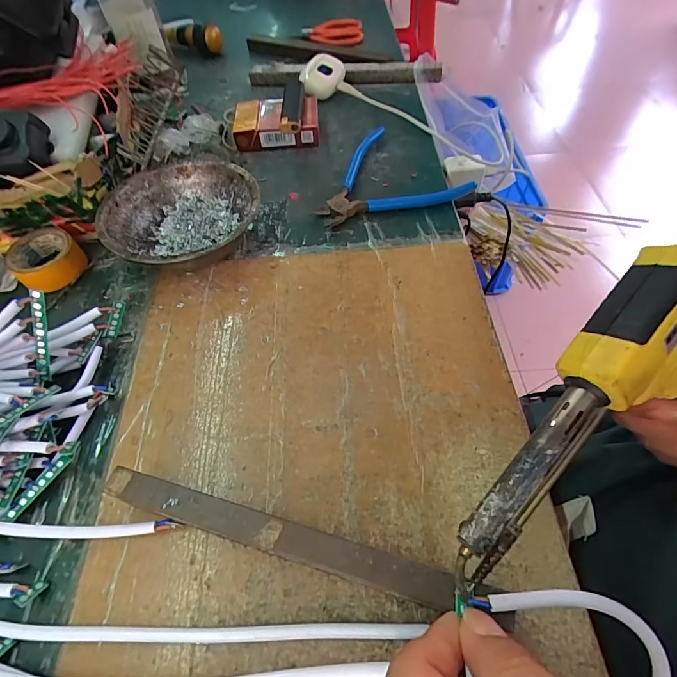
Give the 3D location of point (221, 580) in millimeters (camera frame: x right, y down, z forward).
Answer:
(-62, 128, 212)

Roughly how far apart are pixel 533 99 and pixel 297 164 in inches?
100.05

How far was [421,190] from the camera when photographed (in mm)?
399

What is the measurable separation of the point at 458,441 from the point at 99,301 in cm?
29.7

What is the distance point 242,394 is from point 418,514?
133 millimetres

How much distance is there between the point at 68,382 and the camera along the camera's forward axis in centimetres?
28.7

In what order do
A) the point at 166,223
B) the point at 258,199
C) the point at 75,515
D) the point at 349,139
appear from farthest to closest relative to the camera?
the point at 349,139, the point at 166,223, the point at 258,199, the point at 75,515

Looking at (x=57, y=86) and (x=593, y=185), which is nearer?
(x=57, y=86)

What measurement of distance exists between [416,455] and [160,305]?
0.224 metres

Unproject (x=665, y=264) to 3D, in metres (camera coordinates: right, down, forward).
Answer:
(0.146, -0.033, 0.179)

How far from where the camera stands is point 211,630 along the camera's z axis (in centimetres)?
19.5

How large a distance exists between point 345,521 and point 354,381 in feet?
0.289

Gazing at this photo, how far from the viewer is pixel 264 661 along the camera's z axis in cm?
19.2

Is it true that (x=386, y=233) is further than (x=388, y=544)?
Yes

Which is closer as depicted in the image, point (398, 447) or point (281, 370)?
point (398, 447)

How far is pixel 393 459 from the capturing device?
242 mm

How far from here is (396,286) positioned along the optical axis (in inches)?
12.39

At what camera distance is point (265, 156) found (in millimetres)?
423

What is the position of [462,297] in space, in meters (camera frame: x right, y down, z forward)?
(0.095, -0.032, 0.306)

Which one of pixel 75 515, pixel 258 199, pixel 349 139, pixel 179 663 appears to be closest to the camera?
pixel 179 663

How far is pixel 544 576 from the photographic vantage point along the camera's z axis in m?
0.204

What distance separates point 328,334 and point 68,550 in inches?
7.98

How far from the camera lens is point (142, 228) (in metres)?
0.356
